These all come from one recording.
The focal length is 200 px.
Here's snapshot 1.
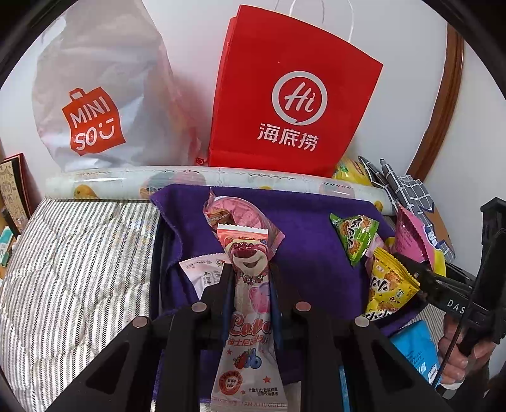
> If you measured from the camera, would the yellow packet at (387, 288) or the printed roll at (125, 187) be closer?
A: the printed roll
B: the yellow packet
B
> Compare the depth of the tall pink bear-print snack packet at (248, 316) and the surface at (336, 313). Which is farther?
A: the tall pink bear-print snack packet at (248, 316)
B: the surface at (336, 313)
B
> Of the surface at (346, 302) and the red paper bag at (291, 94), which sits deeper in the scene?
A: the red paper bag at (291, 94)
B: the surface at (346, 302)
A
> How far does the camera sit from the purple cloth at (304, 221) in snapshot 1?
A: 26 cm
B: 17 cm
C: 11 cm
A
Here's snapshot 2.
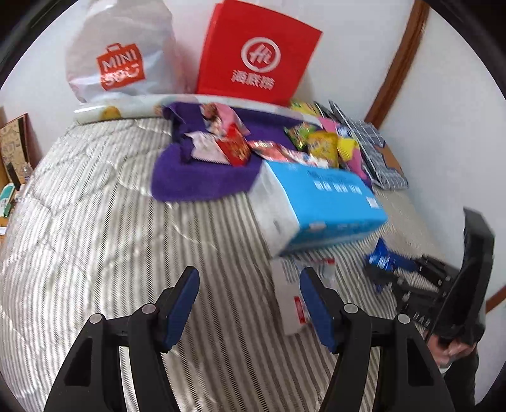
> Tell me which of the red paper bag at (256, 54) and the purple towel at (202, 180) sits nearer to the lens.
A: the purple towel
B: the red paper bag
A
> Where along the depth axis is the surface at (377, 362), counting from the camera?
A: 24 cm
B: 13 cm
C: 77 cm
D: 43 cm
B
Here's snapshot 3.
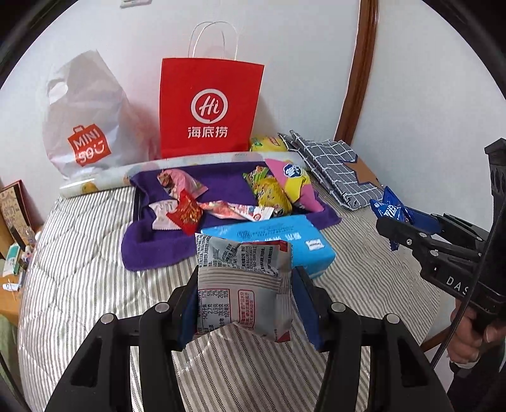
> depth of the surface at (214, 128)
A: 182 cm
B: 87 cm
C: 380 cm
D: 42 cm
D
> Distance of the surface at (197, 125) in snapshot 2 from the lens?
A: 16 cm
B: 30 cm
B
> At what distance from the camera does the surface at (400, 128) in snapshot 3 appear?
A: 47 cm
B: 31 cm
A
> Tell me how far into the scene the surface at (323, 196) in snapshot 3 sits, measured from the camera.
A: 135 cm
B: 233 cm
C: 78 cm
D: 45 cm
D
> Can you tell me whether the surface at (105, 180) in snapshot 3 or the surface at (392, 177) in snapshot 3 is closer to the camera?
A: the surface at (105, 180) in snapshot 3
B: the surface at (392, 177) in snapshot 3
A
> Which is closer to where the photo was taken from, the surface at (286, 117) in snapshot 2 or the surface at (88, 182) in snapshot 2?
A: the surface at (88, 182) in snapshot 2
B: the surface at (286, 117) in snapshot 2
A
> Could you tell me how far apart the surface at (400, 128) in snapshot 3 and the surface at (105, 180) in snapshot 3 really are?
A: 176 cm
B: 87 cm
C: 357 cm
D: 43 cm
B
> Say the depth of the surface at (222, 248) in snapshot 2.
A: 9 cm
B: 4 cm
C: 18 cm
C
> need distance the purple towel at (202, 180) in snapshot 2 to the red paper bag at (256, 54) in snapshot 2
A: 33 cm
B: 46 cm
A
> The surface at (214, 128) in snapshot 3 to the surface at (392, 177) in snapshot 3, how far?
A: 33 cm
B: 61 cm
B
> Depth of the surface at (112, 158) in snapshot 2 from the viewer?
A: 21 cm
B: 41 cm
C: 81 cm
A
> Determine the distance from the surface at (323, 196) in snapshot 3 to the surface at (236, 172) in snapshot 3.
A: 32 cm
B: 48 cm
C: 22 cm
C
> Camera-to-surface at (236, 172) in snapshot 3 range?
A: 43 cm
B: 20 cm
A
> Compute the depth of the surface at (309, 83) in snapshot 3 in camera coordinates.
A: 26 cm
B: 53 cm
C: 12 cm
B
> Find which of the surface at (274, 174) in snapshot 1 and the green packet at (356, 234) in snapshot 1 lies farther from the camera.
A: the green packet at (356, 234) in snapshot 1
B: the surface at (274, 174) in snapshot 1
B
